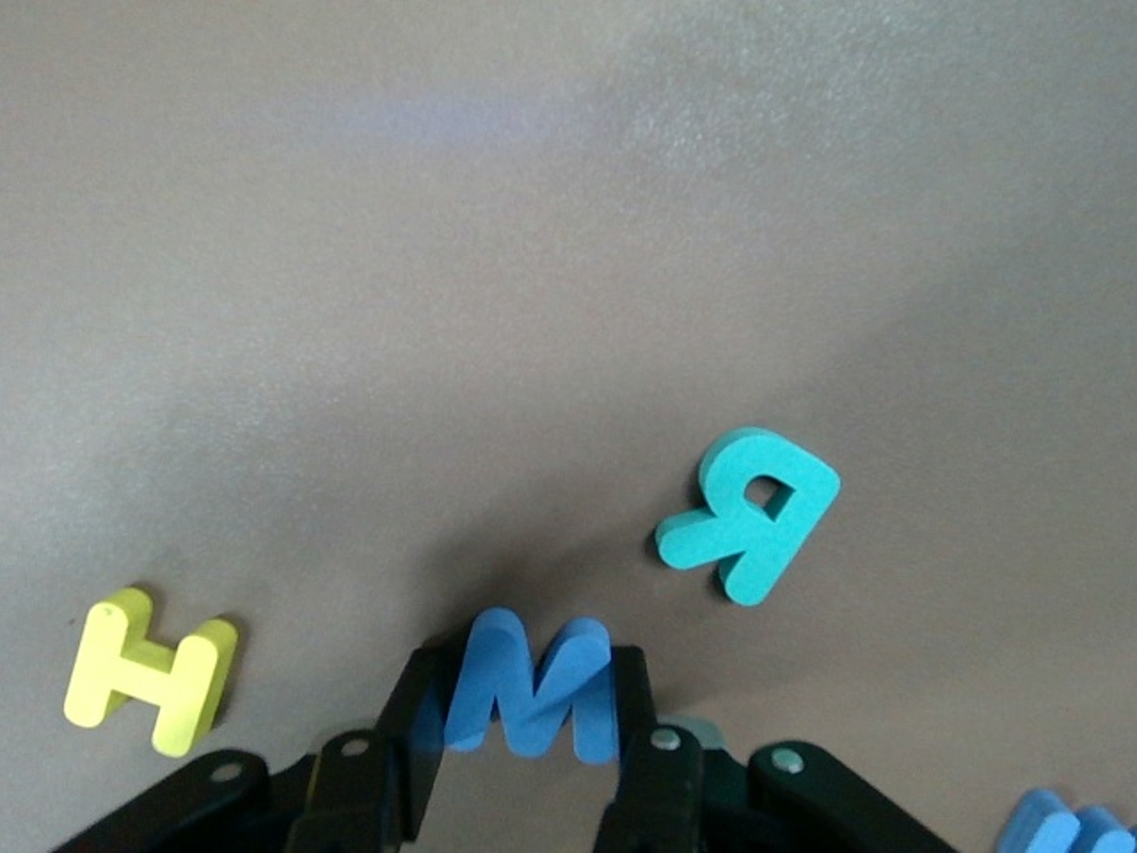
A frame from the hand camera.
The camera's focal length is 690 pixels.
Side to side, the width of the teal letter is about 25 mm.
